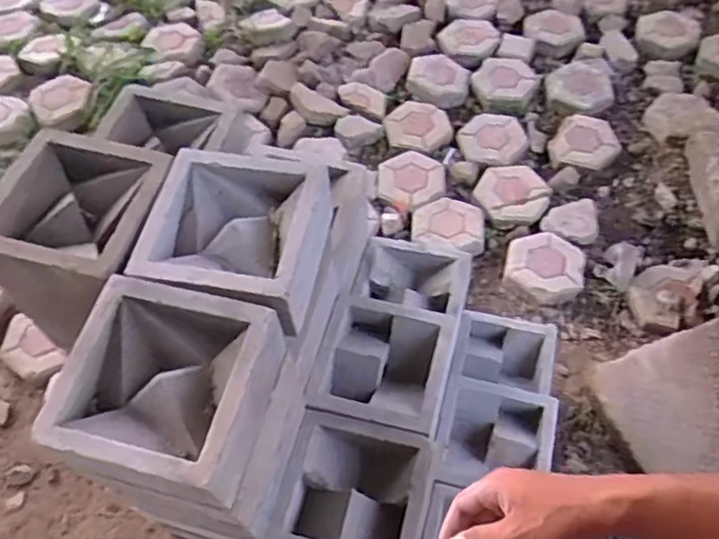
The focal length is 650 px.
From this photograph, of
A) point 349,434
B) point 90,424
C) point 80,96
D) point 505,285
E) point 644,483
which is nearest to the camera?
point 644,483

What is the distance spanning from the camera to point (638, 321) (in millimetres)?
1725

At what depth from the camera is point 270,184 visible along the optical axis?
835 mm

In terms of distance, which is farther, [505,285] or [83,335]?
[505,285]

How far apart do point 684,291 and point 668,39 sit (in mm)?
1266

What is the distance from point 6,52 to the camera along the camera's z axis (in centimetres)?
209.6

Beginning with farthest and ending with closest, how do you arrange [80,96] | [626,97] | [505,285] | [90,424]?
1. [626,97]
2. [80,96]
3. [505,285]
4. [90,424]

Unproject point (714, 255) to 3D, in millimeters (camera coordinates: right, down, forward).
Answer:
(996, -40, 1820)

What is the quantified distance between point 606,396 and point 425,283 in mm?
610

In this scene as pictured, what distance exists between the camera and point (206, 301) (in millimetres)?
725

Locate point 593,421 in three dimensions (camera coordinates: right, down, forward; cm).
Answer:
(54.9, 35.6, 152.3)

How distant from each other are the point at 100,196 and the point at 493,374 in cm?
85.1

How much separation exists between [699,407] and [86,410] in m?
1.339

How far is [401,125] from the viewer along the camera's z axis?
6.714 ft

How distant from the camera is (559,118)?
2.165m

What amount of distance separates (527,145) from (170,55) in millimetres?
1199

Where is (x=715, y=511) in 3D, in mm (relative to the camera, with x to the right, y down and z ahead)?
(252, 171, 458)

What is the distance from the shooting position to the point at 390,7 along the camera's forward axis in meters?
2.362

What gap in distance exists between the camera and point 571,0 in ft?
8.610

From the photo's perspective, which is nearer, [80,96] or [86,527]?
[86,527]

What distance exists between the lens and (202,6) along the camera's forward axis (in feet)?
7.379

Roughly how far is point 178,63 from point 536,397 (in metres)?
1.579

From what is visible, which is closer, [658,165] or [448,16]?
[658,165]
